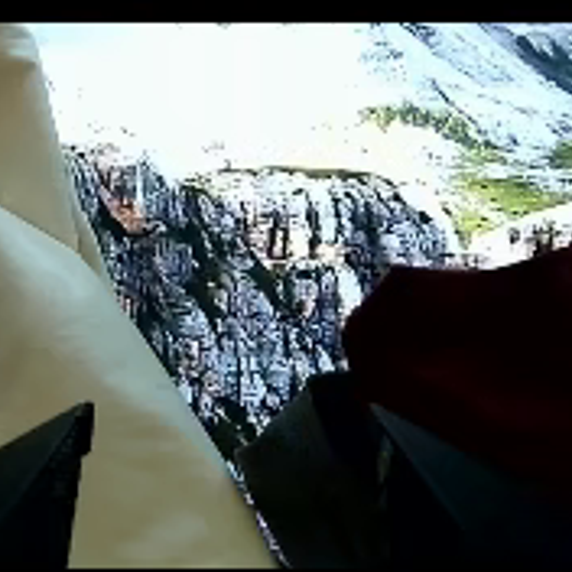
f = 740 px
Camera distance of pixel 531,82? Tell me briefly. That's 0.464 m.
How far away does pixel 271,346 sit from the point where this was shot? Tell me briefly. 0.444 m, roughly.
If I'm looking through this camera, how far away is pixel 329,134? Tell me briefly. That's 0.456 m.
